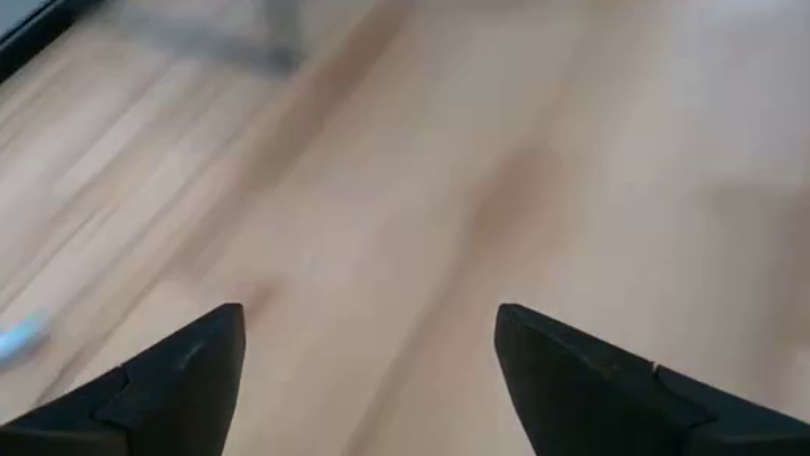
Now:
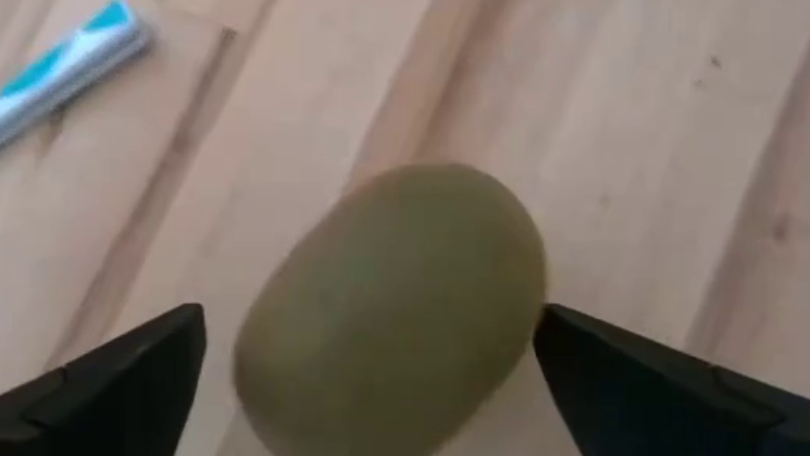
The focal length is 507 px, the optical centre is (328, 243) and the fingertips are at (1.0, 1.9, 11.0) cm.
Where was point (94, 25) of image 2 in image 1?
[13, 332]
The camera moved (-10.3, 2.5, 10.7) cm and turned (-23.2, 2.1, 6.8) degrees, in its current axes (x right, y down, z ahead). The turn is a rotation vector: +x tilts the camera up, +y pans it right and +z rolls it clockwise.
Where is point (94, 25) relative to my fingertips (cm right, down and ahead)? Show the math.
Match in image 1: (13, 332)
Lens distortion: small
With the camera's turn undone = (13, 332) rotated by (23.2, -2.1, -6.8) degrees = (-12, 163)
Shift in y = 163 - 25 = 138 px
Pixels from centre = 163 - 243 = -80 px
Depth = (focal length * move down - pixels from centre * move ahead) / shift = (507 * 2.5 - (-80) * 10.7) / 138 = (1267.5 - (-856)) / 138 = 2123.5 / 138 = 15.4 cm
Right of the camera = (x - centre x) * depth / focal length = (94 - 328) * 15.4 / 507 = -7.1 cm
Down from the camera = (y - centre y) * depth / focal length = (25 - 243) * 15.4 / 507 = -6.6 cm
Offset = (right, down, depth) - fingertips = (-7.1, -6.6, 15.4) - (1.0, 1.9, 11.0) = (-8.1, -8.5, 4.4) cm
Between the fingers? no
